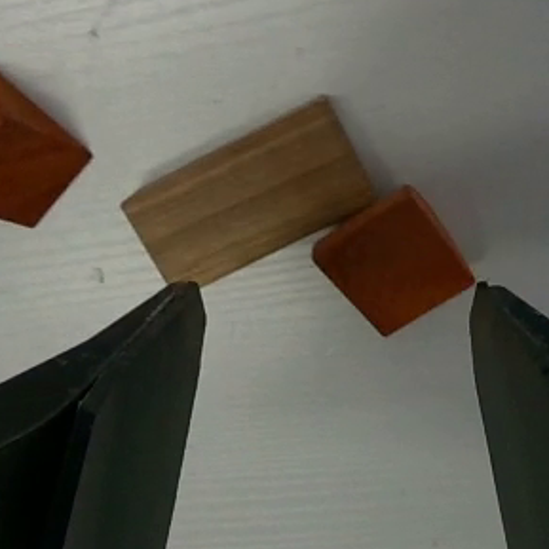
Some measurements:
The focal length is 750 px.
After rotating the image a quarter turn to the right, would the small orange block near column 392, row 257 sit above or below the orange-red block near column 4, row 160? Return JSON. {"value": "below"}
Would pushing the small orange block near column 392, row 257 away from the orange-red block near column 4, row 160 send it rightward in this image? Return JSON. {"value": "yes"}
